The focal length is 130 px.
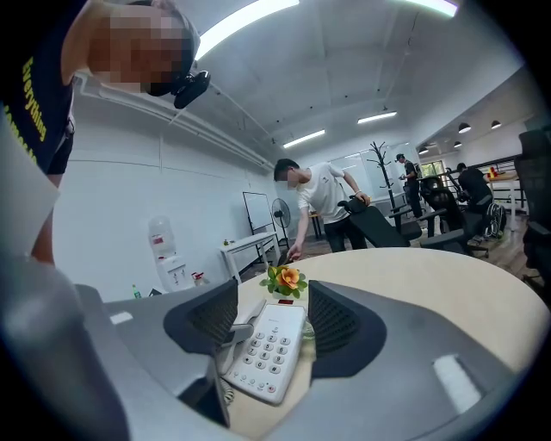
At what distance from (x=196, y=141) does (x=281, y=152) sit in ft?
10.413

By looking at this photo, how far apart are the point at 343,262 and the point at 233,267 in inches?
57.46

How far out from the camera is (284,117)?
3253 millimetres

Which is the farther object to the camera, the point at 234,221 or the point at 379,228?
the point at 234,221

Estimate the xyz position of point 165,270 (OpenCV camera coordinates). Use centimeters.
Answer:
(-118.7, 57.0, 111.6)

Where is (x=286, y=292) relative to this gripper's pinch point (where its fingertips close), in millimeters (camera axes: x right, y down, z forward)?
(35, 133, 195)

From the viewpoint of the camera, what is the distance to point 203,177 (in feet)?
7.385

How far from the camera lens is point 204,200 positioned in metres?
2.181

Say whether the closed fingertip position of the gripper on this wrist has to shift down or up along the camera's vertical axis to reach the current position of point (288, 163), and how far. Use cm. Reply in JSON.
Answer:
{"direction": "up", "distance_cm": 54.8}

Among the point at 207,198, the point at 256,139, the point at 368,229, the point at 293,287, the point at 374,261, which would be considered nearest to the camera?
the point at 293,287

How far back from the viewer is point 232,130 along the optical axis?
3104 mm

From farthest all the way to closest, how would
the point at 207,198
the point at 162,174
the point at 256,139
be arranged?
the point at 256,139 > the point at 207,198 > the point at 162,174

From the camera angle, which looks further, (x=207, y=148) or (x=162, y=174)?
(x=207, y=148)

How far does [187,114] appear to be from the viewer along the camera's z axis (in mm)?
1356

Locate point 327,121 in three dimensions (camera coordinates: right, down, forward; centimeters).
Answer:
(171.5, -319.0, 352.4)

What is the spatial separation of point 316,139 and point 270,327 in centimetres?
514.3

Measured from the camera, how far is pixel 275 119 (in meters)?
3.255

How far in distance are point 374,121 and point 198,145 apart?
540.7cm

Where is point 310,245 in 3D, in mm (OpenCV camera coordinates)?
(944, 738, 3395)

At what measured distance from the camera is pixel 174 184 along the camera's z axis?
66.30 inches

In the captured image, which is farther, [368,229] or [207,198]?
[207,198]

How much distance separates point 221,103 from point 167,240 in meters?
2.951

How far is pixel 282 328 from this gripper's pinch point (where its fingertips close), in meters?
0.210

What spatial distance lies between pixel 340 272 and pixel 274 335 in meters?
0.402

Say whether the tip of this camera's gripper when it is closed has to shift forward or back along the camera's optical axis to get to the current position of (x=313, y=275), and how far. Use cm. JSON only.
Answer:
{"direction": "forward", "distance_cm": 44.1}

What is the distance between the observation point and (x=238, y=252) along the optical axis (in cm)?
265.8

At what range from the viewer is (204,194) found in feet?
7.222
